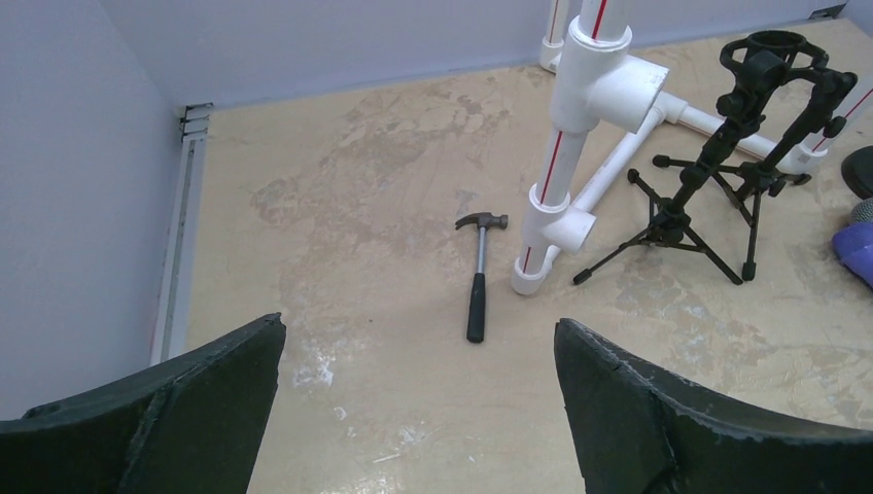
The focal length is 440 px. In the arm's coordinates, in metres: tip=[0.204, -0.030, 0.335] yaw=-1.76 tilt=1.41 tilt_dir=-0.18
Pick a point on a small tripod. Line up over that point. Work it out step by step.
Small tripod: at (762, 72)
Where the gripper would land: (446, 458)
Error right in the picture ≈ 0.245 m
Error up in the picture ≈ 0.230 m
Picture right, in the arm's axes = (cos(yaw), sin(yaw)) = (cos(-1.76), sin(-1.76)) = (-0.188, -0.982)
Picture up, in the arm's axes = (-sin(yaw), cos(yaw)) = (0.982, -0.188)
Move = error right · picture right + error up · picture up = 0.245 · (-0.188, -0.982) + 0.230 · (0.982, -0.188) = (0.180, -0.284) m
Goal = tip + move = (0.204, -0.030) + (0.180, -0.284) = (0.384, -0.314) m
Length of the move = √(0.180² + (-0.284)²) = 0.336 m
Lined up before moving (within 0.02 m)? 0.336 ≥ 0.02, so no
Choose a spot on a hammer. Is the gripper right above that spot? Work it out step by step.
Hammer: at (486, 220)
Where the gripper would land: (446, 458)
Error right in the picture ≈ 0.051 m
Error up in the picture ≈ 0.266 m
Picture right, in the arm's axes = (cos(yaw), sin(yaw)) = (cos(-1.76), sin(-1.76)) = (-0.188, -0.982)
Picture up, in the arm's axes = (-sin(yaw), cos(yaw)) = (0.982, -0.188)
Move = error right · picture right + error up · picture up = 0.051 · (-0.188, -0.982) + 0.266 · (0.982, -0.188) = (0.252, -0.100) m
Goal = tip + move = (0.204, -0.030) + (0.252, -0.100) = (0.456, -0.130) m
Length of the move = √(0.252² + (-0.100)²) = 0.271 m
Lined up (within 0.02 m)? 0.271 ≥ 0.02, so no
